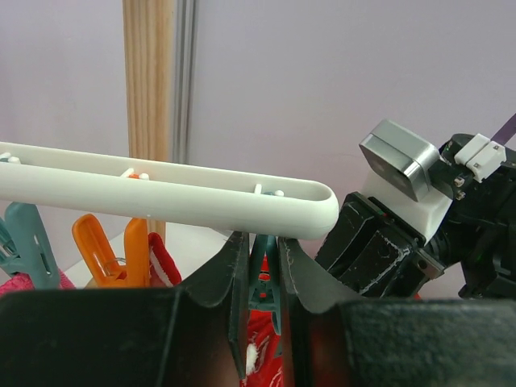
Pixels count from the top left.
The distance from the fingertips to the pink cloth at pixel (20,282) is 11.5 cm.
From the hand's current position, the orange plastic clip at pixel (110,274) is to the left.
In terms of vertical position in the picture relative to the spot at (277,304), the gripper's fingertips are further up.
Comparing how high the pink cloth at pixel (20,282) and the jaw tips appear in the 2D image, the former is lower.
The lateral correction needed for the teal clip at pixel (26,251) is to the left.
